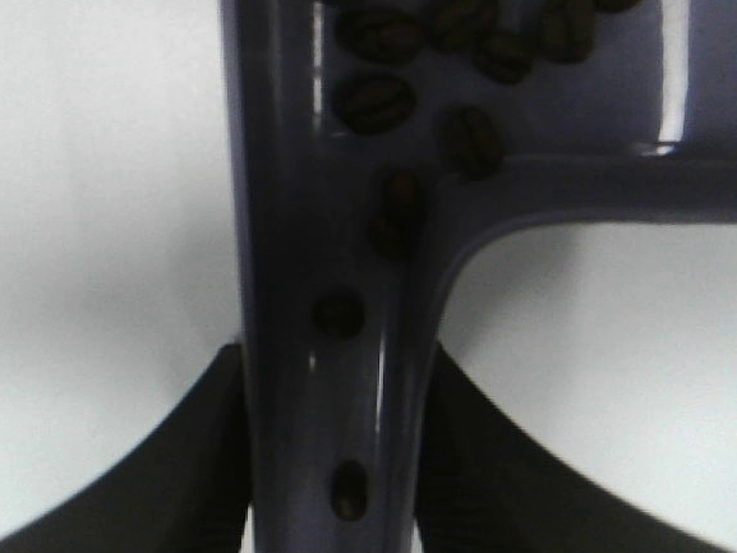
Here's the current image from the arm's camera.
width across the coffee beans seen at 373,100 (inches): 0.4
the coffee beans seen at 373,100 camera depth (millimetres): 112
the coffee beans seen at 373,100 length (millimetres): 15
